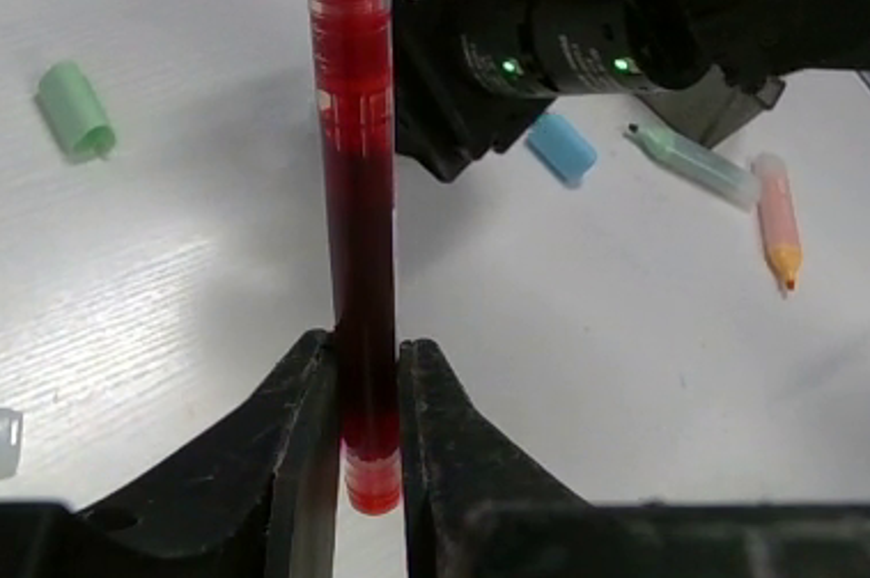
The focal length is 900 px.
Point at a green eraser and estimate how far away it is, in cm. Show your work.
Pixel: (74, 115)
Endpoints: (51, 67), (96, 158)
Span in the image = √((96 − 51)² + (158 − 67)²) = 102 px
True span ≈ 4.5 cm
Depth = focal length × true span / span in the image = 900 × 4.5 / 102 = 39.7 cm
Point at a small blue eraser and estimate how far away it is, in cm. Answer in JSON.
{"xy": [554, 141], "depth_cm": 53.1}
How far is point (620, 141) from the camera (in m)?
0.576
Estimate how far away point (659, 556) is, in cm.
3.3
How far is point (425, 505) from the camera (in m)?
0.078
